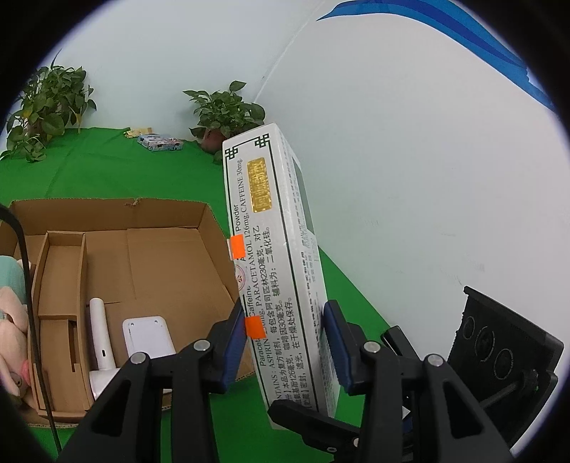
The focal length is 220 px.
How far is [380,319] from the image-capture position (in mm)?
577

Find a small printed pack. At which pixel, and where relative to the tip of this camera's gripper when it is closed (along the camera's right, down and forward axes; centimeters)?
(160, 142), offset (-51.9, -46.3, 58.5)

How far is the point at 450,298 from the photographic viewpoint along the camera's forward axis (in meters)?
0.46

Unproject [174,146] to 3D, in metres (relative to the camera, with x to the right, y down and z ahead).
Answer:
(-0.490, -0.438, 0.796)

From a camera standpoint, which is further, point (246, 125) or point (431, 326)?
point (246, 125)

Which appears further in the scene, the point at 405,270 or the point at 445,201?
the point at 405,270

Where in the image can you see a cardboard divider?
(60, 284)

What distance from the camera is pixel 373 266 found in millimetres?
625

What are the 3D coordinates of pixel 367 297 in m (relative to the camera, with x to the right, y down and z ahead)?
(0.252, 0.160, 0.638)

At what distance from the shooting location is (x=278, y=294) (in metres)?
0.10

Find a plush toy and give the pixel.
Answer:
[11,321]

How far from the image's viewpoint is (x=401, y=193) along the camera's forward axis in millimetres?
550

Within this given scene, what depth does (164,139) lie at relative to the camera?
2.486ft

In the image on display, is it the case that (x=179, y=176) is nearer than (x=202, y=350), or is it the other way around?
(x=202, y=350)

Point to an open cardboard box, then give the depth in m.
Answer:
[149,256], 0.338 m

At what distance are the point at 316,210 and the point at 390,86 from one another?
52.7 cm

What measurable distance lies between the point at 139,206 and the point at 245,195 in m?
0.38

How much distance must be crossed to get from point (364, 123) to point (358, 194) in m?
0.25

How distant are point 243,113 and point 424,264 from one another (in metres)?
0.96

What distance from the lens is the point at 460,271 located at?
0.44 metres

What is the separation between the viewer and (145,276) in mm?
305
